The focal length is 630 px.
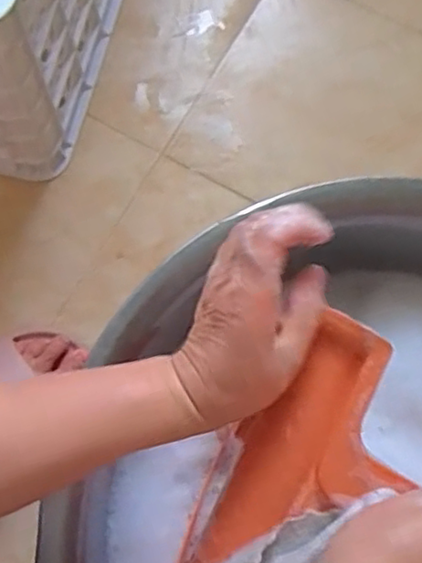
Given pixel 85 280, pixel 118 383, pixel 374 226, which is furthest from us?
pixel 85 280

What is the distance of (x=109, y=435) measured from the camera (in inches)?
12.77

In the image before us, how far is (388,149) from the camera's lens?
721 millimetres

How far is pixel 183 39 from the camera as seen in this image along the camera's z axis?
2.431 feet

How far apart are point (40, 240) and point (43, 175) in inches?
2.94

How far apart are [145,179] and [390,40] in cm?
34.9

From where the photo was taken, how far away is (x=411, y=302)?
621 millimetres

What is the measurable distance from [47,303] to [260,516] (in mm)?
372

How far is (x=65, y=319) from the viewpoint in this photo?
652 mm

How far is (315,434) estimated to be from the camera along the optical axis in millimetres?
358

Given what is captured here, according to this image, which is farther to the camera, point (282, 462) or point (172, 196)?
point (172, 196)

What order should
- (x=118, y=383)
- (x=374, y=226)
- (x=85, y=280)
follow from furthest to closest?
(x=85, y=280), (x=374, y=226), (x=118, y=383)

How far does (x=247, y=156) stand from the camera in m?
0.711

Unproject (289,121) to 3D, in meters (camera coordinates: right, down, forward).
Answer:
(0.090, -0.189, 0.728)

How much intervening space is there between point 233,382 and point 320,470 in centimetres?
7.6

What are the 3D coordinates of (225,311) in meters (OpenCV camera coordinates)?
(0.007, 0.015, 0.334)

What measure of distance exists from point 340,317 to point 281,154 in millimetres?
399

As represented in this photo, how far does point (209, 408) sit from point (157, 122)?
46.3 centimetres

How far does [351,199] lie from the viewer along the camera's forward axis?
0.540 meters

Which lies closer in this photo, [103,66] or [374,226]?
[374,226]

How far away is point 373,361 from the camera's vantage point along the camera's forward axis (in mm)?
356

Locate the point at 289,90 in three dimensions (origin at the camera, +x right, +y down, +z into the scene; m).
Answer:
(0.092, -0.228, 0.739)
